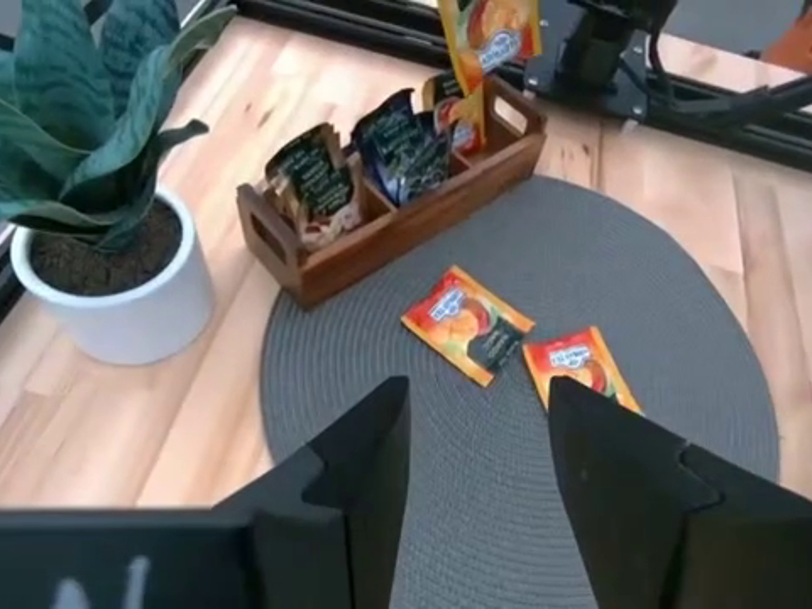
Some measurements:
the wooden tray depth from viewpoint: 0.355 meters.
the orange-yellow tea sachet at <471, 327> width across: 0.073 meters.
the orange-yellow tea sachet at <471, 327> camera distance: 0.394 meters.
